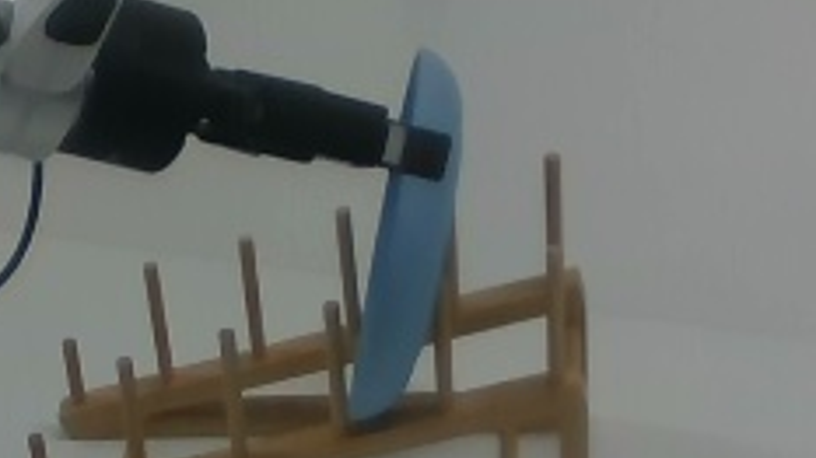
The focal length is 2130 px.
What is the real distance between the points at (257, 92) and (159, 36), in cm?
4.9
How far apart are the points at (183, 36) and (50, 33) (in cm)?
7.4
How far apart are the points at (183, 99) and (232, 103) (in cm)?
2.3
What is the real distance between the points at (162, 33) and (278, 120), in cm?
6.5
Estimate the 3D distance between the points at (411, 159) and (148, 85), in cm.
12.4
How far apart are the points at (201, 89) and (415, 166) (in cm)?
10.6
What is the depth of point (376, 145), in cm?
91.1
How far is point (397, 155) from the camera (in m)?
0.934
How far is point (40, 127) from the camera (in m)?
0.897
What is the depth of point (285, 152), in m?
0.936
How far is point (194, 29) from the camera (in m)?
0.920
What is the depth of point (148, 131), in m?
0.913
